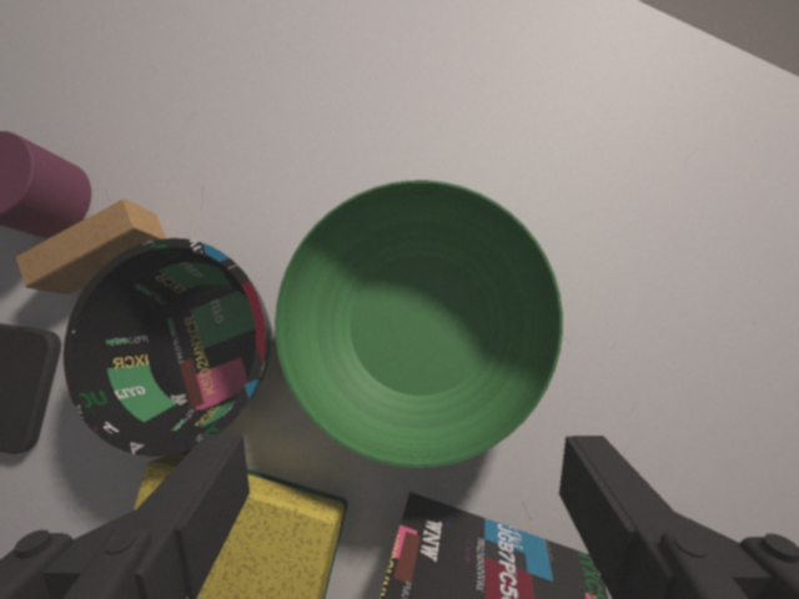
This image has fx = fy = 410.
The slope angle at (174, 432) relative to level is 72°.
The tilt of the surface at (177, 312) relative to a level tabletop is 0°.
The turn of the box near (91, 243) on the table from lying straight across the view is 27°.
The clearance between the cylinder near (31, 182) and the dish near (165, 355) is 6.4 centimetres.
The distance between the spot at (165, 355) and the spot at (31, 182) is 11.2 centimetres.
